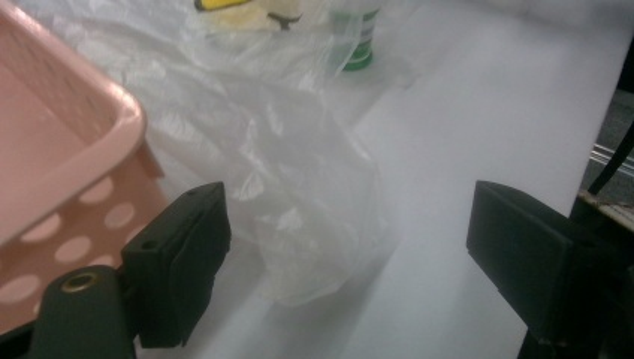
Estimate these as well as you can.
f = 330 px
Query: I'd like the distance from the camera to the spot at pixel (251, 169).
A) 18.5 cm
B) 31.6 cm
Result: A) 18.5 cm
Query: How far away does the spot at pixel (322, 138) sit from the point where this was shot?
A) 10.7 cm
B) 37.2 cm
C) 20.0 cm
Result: C) 20.0 cm
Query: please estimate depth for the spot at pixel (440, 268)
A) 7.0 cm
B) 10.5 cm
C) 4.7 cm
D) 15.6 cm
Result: D) 15.6 cm
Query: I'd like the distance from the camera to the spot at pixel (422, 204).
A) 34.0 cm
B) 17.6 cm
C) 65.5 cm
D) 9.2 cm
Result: B) 17.6 cm
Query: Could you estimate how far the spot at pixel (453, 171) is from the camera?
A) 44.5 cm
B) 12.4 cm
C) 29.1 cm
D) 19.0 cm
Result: D) 19.0 cm
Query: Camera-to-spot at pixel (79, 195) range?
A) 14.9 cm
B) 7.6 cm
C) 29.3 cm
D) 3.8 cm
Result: B) 7.6 cm
